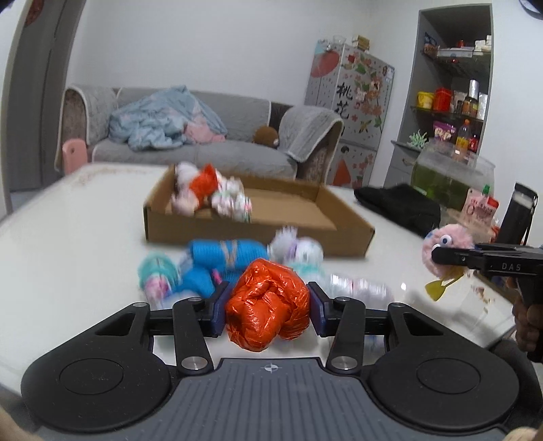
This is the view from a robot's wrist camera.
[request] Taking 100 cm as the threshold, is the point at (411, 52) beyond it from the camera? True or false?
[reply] True.
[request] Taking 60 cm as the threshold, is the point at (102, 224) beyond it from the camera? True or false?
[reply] False.
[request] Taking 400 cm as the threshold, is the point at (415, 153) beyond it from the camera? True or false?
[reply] False.
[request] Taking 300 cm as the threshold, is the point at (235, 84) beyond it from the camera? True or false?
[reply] False.
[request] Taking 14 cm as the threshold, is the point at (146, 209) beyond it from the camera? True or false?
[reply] True.
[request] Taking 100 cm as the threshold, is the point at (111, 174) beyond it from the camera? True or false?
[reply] False.
